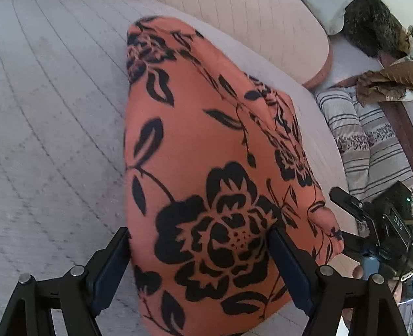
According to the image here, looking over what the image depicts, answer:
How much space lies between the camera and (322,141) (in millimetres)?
442

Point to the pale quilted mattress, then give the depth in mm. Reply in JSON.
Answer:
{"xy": [31, 134], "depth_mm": 89}

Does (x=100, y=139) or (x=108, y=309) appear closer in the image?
(x=108, y=309)

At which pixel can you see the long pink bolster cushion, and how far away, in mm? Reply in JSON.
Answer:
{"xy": [234, 7], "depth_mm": 408}

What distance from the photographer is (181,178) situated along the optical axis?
10.0cm

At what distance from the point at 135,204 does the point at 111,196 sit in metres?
0.027

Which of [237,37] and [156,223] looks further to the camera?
[237,37]

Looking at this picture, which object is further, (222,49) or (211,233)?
(222,49)

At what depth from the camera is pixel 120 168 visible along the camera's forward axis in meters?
0.122

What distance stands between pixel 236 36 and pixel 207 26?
0.289ft

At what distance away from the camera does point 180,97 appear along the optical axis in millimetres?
112

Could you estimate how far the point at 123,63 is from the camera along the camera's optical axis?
0.495 ft

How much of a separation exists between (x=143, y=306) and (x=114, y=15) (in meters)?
0.278

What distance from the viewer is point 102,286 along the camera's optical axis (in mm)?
61

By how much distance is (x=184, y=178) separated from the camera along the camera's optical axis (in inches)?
3.95

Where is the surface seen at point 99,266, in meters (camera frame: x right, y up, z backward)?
(-0.045, -0.041, -0.068)

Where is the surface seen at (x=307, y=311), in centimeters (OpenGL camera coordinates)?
(3.9, -5.3, -5.5)

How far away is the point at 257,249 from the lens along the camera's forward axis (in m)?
0.104
